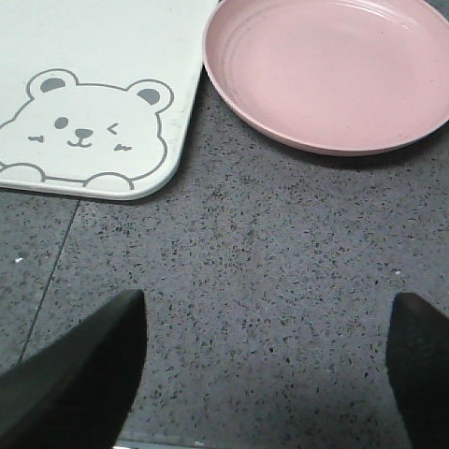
Could you tell me how far to the left or right the pink plate is from the fingers in centimetres? Number only. Count right as positive. 5.0
What's the remaining forward stroke to the pink plate in centimetres? Number only. 27.4
What vertical offset, in the gripper frame, lies between the pink plate and the gripper's approach axis in centimetres? Number only. Count up as positive. 3.8
